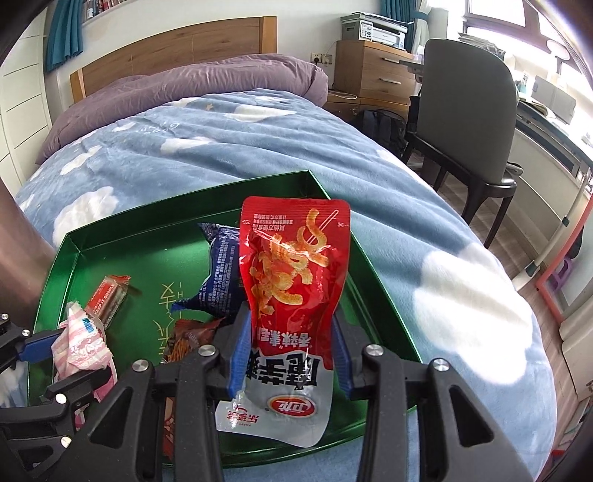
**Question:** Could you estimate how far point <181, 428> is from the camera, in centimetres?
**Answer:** 4.1 centimetres

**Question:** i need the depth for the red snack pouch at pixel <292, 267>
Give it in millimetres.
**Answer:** 116 millimetres

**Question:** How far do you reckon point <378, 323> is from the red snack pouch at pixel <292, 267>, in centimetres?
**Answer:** 7.3 centimetres

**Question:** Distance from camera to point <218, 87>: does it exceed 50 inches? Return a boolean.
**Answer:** false

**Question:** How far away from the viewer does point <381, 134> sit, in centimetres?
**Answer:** 113.9 centimetres

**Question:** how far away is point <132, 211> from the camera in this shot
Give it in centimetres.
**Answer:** 19.1 centimetres

